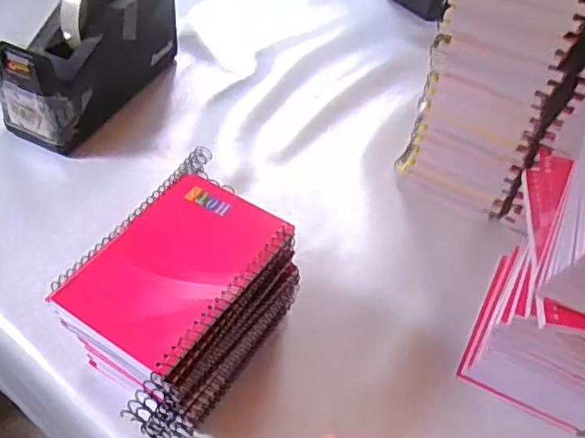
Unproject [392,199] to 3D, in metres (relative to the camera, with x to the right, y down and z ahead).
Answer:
(0.085, -0.015, 0.530)

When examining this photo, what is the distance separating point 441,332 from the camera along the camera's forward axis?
436 millimetres

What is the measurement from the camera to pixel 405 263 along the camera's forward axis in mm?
481

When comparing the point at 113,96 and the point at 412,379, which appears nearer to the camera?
the point at 412,379

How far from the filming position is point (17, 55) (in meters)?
0.47

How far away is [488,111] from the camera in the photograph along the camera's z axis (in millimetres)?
480

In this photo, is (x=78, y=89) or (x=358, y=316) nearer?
(x=358, y=316)

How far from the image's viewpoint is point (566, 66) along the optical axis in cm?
43.2

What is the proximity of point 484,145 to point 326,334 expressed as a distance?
7.96 inches

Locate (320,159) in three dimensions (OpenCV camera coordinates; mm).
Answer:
(24, -54, 560)

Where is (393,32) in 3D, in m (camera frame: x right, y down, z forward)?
(0.111, -0.211, 0.712)

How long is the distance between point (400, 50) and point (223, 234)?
42.2 cm

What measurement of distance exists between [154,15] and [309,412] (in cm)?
41.3

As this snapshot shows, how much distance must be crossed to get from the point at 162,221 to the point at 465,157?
0.28 m

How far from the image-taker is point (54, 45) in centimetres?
52.3

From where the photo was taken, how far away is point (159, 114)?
0.58 m

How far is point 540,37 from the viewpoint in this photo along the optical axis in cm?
42.7

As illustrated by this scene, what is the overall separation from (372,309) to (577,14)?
0.23 metres

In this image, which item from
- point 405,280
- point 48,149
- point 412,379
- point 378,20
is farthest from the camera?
point 378,20

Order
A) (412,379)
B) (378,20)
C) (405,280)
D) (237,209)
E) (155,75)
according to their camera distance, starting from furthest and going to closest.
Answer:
1. (378,20)
2. (155,75)
3. (405,280)
4. (412,379)
5. (237,209)

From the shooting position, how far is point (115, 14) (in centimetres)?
52.8

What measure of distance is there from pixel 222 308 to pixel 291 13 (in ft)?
1.68

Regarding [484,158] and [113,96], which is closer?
[484,158]
